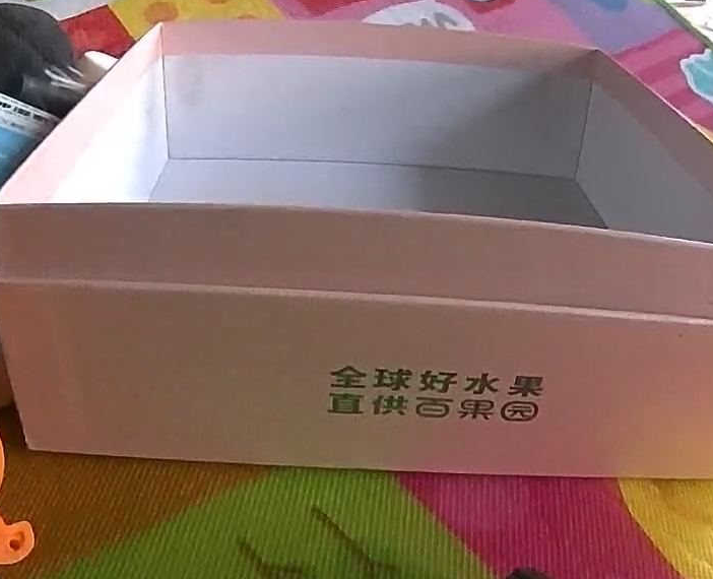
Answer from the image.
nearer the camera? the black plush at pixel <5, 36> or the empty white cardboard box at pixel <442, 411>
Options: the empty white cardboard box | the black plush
the empty white cardboard box
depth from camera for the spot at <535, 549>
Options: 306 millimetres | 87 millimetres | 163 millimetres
163 millimetres
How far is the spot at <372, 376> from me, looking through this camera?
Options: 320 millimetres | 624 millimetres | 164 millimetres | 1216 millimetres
164 millimetres
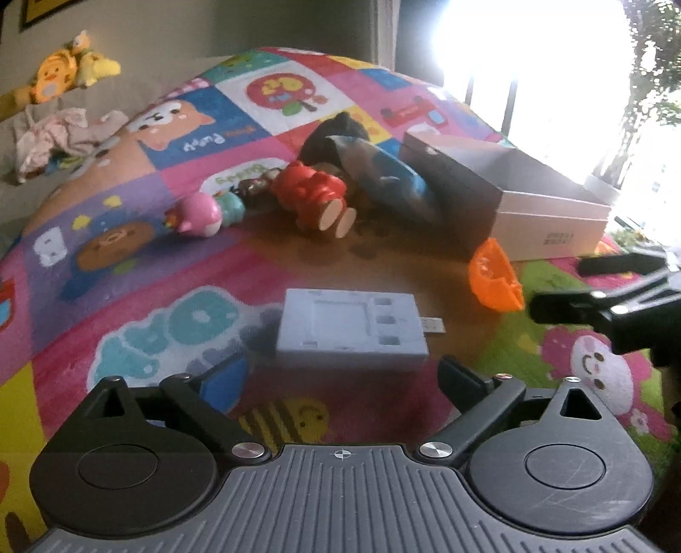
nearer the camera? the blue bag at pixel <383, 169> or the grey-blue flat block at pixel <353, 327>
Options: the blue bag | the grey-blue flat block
the grey-blue flat block
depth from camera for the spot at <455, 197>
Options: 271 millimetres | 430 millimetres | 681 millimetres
271 millimetres
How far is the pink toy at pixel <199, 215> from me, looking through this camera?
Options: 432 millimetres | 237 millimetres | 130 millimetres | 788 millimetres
237 millimetres
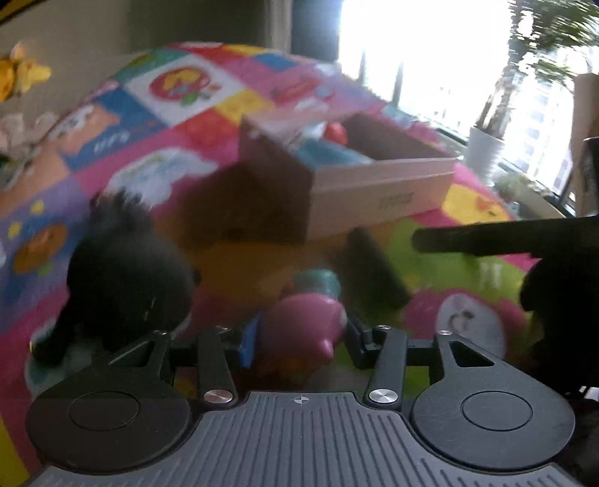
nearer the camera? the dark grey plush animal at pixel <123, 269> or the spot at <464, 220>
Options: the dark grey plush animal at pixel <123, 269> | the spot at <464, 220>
the dark grey plush animal at pixel <123, 269>
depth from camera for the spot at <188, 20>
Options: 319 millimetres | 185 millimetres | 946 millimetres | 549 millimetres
946 millimetres
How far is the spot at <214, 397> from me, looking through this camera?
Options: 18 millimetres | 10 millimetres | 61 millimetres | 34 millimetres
61 millimetres
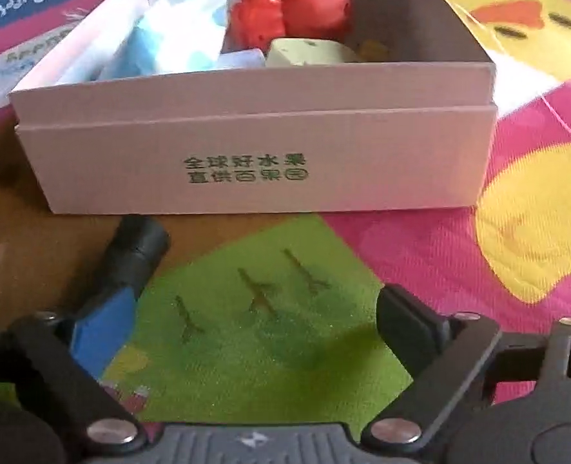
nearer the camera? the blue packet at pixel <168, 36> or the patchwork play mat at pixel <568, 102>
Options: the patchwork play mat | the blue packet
the blue packet
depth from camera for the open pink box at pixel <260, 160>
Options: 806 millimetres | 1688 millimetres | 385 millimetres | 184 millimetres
184 millimetres
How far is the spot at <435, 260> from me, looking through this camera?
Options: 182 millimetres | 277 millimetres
182 millimetres
